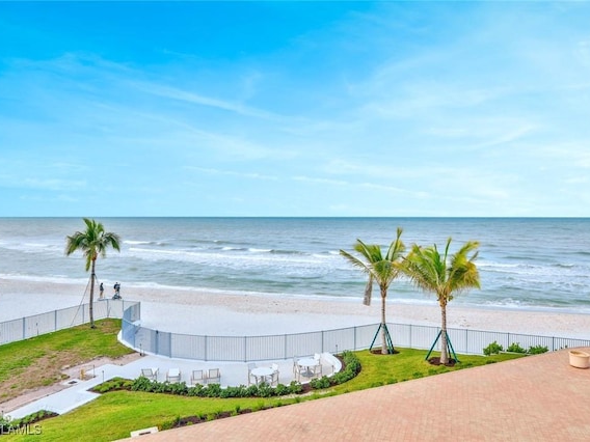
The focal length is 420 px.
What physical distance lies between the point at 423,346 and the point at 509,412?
376 inches

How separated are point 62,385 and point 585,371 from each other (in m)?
17.3

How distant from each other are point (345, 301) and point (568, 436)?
83.4 feet

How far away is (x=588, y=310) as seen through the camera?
102 feet

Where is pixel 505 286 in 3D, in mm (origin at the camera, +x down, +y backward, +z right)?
(6291, -39653, 19991)

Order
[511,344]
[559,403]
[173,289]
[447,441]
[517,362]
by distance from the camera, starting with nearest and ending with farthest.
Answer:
1. [447,441]
2. [559,403]
3. [517,362]
4. [511,344]
5. [173,289]

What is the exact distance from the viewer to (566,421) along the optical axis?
956cm

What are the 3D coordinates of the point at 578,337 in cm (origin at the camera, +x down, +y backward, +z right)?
(626, -2225, 1514)

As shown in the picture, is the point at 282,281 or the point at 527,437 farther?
the point at 282,281

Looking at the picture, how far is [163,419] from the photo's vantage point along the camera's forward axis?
10305 millimetres

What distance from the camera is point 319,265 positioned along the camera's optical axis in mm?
55729

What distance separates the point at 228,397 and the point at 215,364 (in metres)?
3.73

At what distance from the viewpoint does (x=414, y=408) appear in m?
10.4

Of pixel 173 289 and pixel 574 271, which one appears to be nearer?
pixel 173 289

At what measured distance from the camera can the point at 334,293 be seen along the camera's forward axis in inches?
1510

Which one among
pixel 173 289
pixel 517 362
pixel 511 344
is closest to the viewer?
pixel 517 362

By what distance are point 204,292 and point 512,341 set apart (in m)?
25.9

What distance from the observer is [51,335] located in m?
20.6

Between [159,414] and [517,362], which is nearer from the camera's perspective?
[159,414]

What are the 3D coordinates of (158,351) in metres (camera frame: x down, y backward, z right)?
(5.50, -17.83, -5.75)

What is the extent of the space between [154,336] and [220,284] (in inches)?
979

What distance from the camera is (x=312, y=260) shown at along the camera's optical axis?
60.4 m

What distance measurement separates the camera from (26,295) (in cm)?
3444
